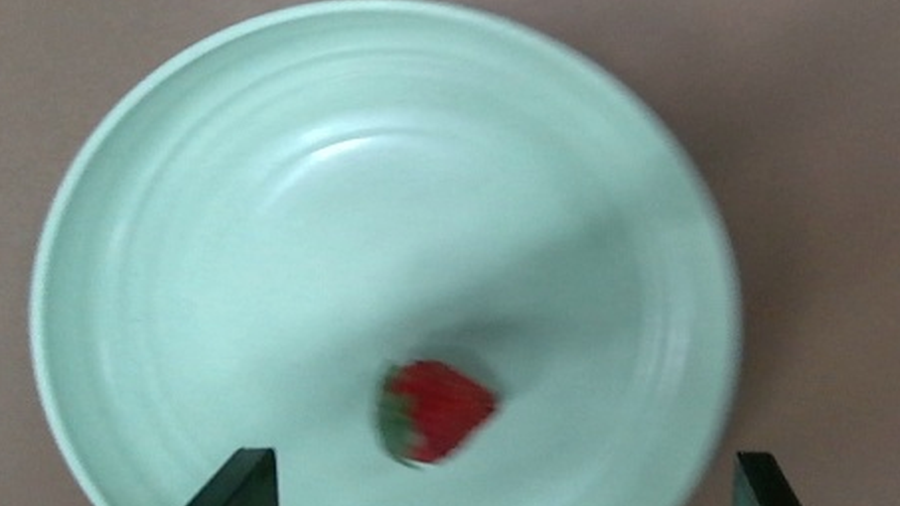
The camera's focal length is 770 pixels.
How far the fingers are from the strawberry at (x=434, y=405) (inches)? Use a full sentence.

The strawberry at (x=434, y=405) is located 2.6in from the end effector's fingertips.

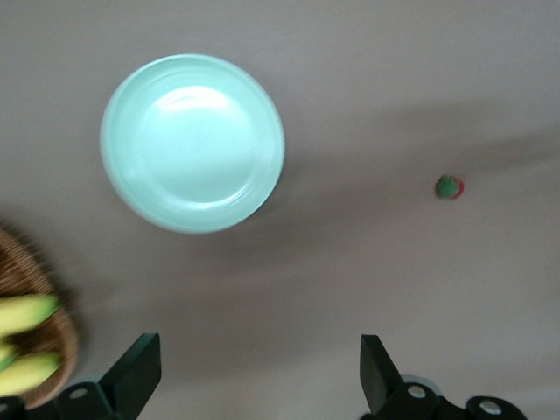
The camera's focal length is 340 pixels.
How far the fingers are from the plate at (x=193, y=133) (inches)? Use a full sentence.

The plate at (x=193, y=133) is located 11.6in from the end effector's fingertips.

